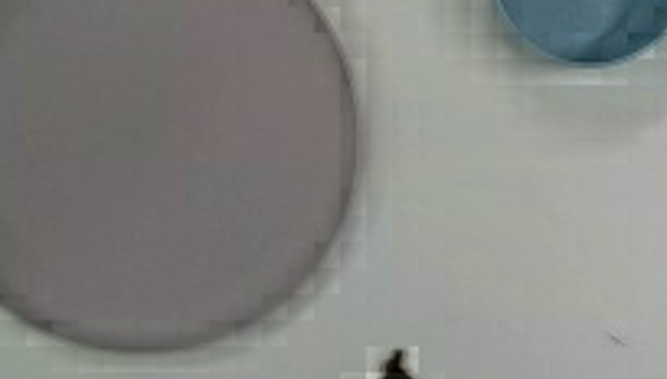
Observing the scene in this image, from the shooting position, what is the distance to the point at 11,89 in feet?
1.77

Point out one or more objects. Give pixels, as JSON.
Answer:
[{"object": "table", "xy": [577, 227]}]

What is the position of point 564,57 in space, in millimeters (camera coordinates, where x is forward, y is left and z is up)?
(540, -123, 71)

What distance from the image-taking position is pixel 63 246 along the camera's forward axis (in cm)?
53.7

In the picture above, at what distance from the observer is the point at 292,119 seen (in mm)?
538

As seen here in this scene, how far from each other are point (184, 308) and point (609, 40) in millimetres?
267

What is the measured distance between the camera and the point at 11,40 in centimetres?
53.9

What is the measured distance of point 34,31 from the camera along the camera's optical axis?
1.767ft

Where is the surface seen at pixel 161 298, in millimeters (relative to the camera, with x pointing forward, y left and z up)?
(534, 91, -58)

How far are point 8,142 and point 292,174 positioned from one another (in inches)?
5.90

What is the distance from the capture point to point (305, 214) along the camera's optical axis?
53.5 centimetres

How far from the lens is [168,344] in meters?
0.53

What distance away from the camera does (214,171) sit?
53.8cm
